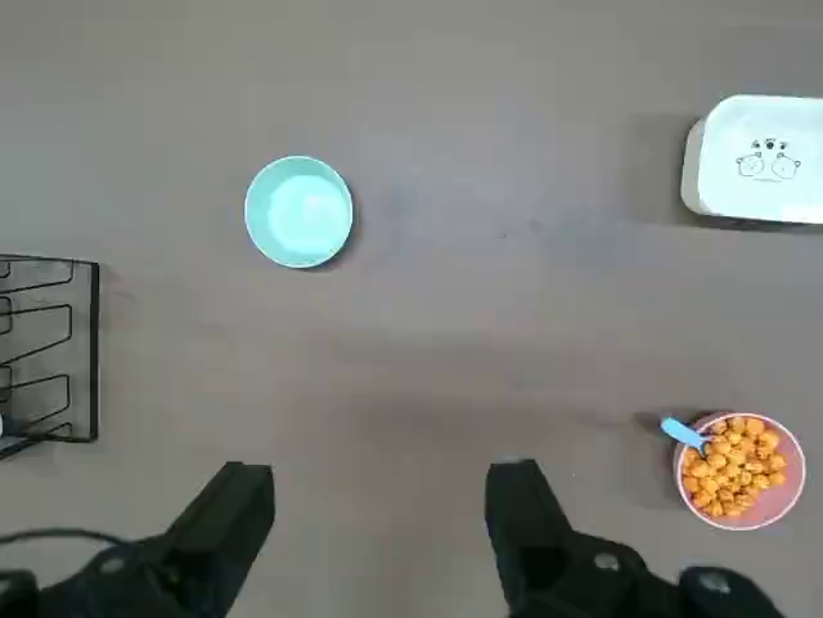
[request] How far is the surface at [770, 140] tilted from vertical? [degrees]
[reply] ~88°
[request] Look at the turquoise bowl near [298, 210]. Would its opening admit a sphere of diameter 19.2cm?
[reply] no
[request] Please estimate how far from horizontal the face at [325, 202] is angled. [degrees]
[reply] ~3°
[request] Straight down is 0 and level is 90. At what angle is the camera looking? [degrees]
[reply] ~7°
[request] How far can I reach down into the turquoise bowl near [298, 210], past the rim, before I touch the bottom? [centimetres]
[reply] ~3.8cm
